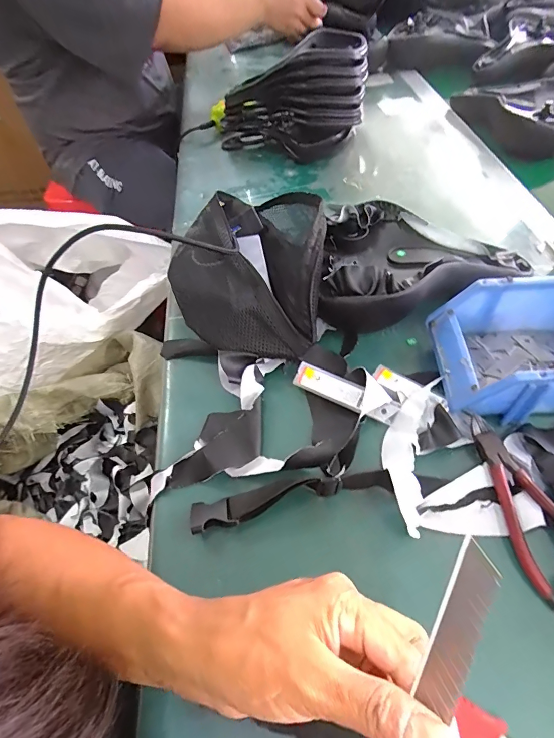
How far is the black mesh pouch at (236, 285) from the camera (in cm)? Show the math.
Endpoints: (294, 192), (294, 362)
Real size ≈ 20.3 cm
Apparent size = 362 - 192 = 170 px
Focal length ≈ 400 px
Depth = focal length · real size / apparent size = 400 · 20.3 / 170 = 47.8 cm
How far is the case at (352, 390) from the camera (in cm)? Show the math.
Endpoints: (296, 371), (397, 412)
Real size ≈ 10.7 cm
Apparent size = √((397 - 296)² + (412 - 371)²) = 109 px
Depth = focal length · real size / apparent size = 400 · 10.7 / 109 = 39.3 cm
